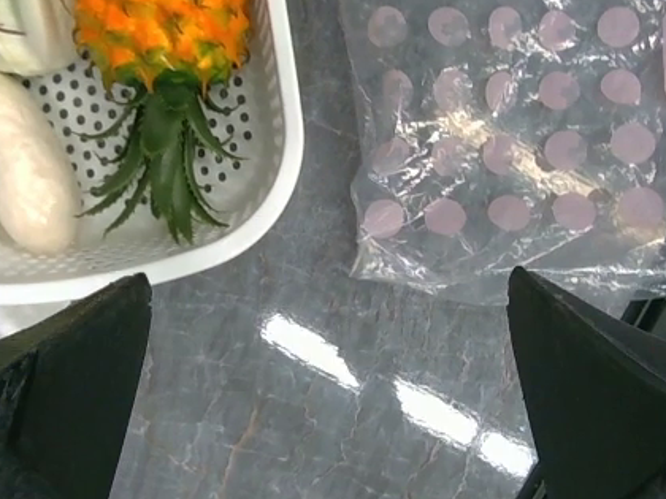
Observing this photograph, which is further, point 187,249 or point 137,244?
point 137,244

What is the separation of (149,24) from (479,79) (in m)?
0.213

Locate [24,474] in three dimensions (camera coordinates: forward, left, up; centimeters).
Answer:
(9.2, 4.5, -3.3)

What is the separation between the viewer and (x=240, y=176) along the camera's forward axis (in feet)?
1.332

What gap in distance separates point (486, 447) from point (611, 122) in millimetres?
233

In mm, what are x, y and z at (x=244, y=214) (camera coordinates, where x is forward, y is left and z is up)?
(343, 48, 20)

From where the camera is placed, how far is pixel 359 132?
0.406m

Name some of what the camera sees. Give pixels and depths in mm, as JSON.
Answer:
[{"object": "basket", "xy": [275, 129], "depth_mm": 351}]

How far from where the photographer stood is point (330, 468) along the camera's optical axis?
1.400 ft

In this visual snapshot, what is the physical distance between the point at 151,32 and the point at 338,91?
13.7cm

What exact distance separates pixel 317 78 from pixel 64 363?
33.2cm

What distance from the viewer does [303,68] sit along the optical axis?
0.406m

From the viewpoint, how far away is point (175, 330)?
42.0cm

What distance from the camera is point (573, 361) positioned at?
0.362 ft

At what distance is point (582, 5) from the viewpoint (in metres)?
0.401

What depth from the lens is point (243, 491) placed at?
42.8 cm

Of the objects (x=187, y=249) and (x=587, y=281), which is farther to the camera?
(x=587, y=281)

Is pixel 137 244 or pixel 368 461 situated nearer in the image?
pixel 137 244
